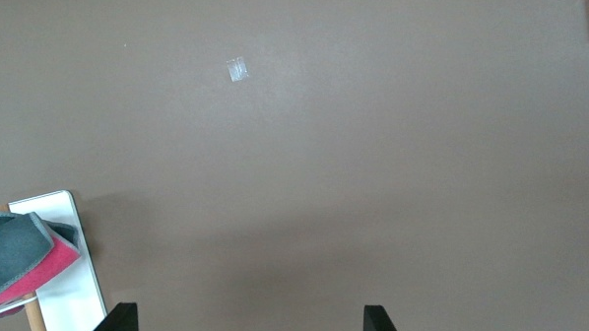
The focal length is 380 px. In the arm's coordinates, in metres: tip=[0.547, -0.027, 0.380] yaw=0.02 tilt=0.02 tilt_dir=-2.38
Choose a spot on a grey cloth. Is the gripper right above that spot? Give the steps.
Grey cloth: at (1, 244)
Spot straight below the gripper: (274, 183)
Gap right in the picture ≈ -0.308 m
Gap up in the picture ≈ -0.045 m
Picture right, in the arm's axes = (cos(yaw), sin(yaw)) = (cos(0.02), sin(0.02)) = (1.000, 0.020)
Picture up, in the arm's axes = (-sin(yaw), cos(yaw)) = (-0.020, 1.000)
Move = gap right * picture right + gap up * picture up = -0.308 * (1.000, 0.020) + (-0.045) * (-0.020, 1.000) = (-0.307, -0.051) m
New position = tip + move = (0.547, -0.027) + (-0.307, -0.051) = (0.240, -0.078) m
Distance to move = sqrt((-0.307)^2 + (-0.051)^2) = 0.311 m
Lined up (within 0.02 m)? 0.311 >= 0.02, so no
